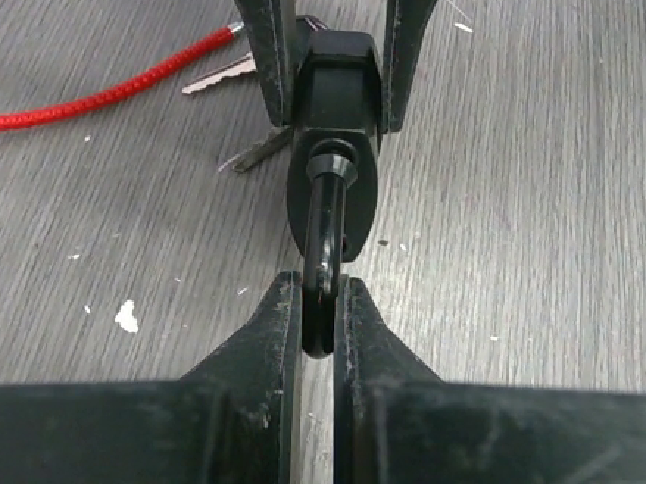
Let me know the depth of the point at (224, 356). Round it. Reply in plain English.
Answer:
In this image, the depth of the point at (224, 356) is roughly 9 centimetres.
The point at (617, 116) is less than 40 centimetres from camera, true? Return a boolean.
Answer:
true
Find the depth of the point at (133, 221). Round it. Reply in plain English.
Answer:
The depth of the point at (133, 221) is 20 centimetres.
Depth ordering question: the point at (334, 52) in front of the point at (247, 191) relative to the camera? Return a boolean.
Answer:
true
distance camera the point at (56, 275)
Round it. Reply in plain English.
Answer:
In this image, the depth of the point at (56, 275) is roughly 19 centimetres.
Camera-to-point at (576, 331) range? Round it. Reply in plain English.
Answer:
The distance between the lens and the point at (576, 331) is 21 centimetres.
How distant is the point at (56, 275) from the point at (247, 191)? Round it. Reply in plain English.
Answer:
From the point at (247, 191) to the point at (56, 275) it is 7 centimetres.
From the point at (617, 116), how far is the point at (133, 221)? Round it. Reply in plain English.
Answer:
Between the point at (617, 116) and the point at (133, 221), the distance is 20 centimetres.
